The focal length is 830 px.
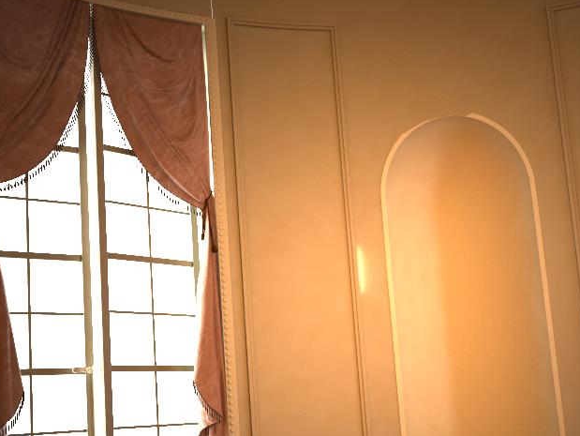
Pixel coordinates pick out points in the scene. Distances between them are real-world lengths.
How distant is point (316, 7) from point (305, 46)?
28 centimetres

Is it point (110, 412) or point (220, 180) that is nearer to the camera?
point (110, 412)

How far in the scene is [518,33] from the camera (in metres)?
5.32

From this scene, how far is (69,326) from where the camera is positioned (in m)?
4.57

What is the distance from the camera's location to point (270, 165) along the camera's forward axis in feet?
16.7

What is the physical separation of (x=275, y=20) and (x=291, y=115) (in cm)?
63

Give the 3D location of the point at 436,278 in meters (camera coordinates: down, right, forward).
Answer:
(0.40, 0.97, 5.44)

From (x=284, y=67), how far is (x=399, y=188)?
41.6 inches

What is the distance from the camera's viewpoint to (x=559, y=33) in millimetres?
5238

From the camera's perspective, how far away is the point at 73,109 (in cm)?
471

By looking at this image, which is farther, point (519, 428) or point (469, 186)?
point (469, 186)

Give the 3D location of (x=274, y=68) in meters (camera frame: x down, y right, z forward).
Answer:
(-0.91, -0.09, 5.27)

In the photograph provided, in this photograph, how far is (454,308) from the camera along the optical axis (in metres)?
5.39

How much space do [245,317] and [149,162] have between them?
1.03 m

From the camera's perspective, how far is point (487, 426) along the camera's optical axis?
5170 millimetres

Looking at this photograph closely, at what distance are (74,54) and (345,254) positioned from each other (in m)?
1.88

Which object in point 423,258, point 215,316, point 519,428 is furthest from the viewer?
point 423,258

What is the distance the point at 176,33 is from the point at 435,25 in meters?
1.63

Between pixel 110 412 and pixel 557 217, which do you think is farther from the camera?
pixel 557 217

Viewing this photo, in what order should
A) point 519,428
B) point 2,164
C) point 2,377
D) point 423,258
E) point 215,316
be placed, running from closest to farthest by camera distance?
point 2,377 < point 2,164 < point 215,316 < point 519,428 < point 423,258

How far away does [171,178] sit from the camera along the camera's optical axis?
485cm

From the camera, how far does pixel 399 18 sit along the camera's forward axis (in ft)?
17.9

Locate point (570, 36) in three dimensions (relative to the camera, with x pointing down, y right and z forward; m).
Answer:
(-1.14, 1.75, 5.21)
